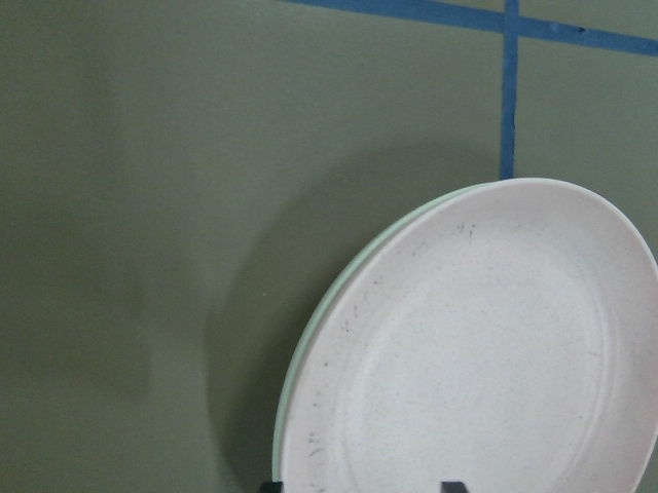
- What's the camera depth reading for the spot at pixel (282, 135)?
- 20.3 centimetres.
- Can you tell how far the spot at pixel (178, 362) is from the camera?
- 19.6 centimetres.
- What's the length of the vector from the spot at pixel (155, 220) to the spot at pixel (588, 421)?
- 25.7 centimetres.
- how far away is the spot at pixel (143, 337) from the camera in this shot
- 18.9 centimetres.
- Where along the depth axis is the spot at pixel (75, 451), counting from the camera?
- 18.4 centimetres.
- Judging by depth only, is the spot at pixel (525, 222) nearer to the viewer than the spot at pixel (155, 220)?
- No.
